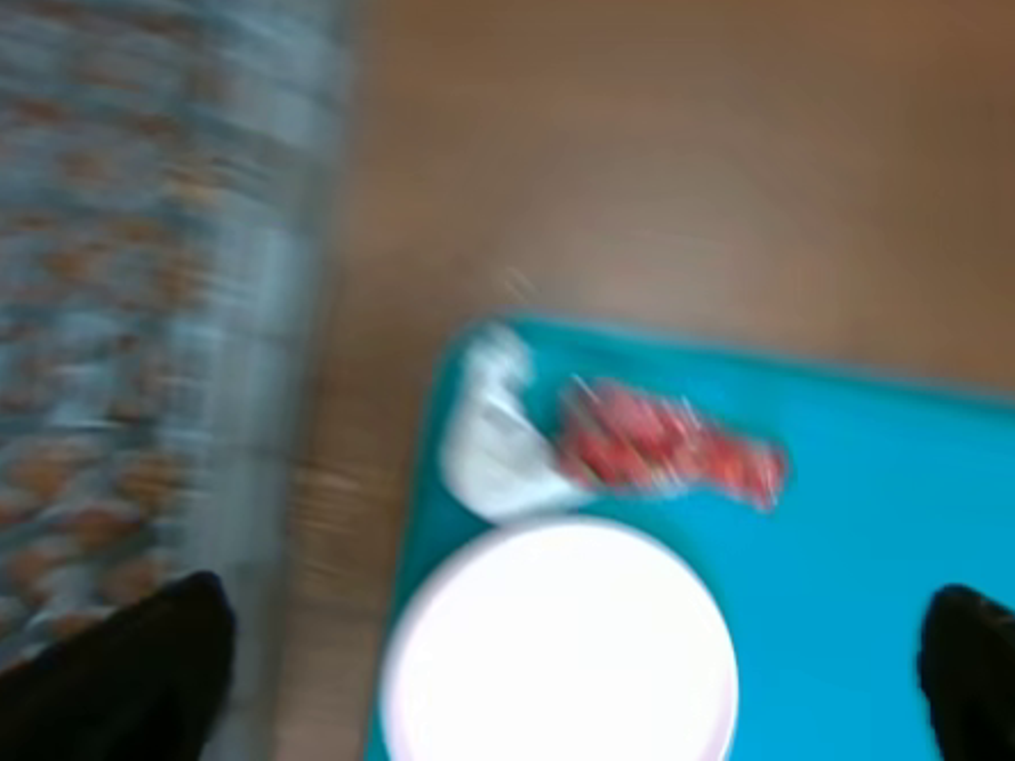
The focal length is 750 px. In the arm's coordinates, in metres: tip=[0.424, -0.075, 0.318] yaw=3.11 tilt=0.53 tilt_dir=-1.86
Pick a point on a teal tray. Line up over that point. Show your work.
Teal tray: pixel (956, 487)
Going straight down, the gripper lands at: (493, 449)
Gap right in the image ≈ 0.278 m
Gap up in the image ≈ -0.024 m
Image right, in the arm's axes = (cos(yaw), sin(yaw)) = (cos(3.11), sin(3.11)) = (-1.000, 0.032)
Image up, in the arm's axes = (-sin(yaw), cos(yaw)) = (-0.032, -1.000)
Move = gap right × image right + gap up × image up = 0.278 × (-1.000, 0.032) + (-0.024) × (-0.032, -1.000) = (-0.277, 0.033) m
Target = tip + move = (0.424, -0.075) + (-0.277, 0.033) = (0.147, -0.042) m
Distance to move = √((-0.277)² + 0.033²) = 0.279 m
Lined up already (within 0.02 m)? 0.279 ≥ 0.02, so no
